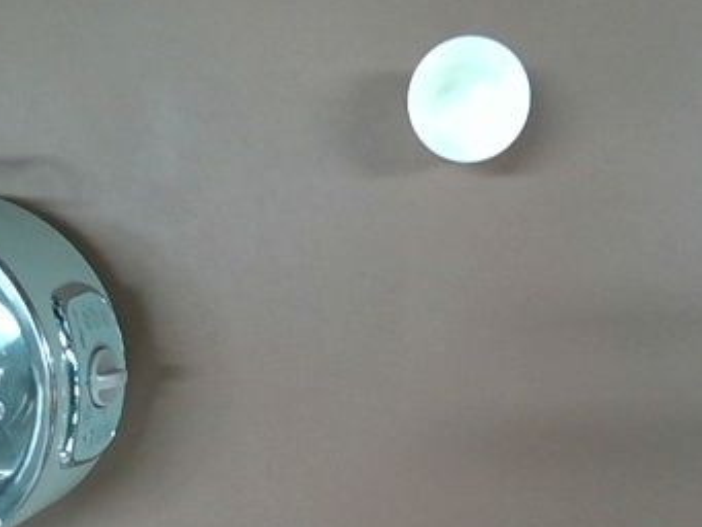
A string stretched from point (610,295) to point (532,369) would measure 81 mm.
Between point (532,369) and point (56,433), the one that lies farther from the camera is point (532,369).
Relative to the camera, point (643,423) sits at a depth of 595 mm.
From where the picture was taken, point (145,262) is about 621 mm away.
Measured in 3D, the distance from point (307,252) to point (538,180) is 180 mm.
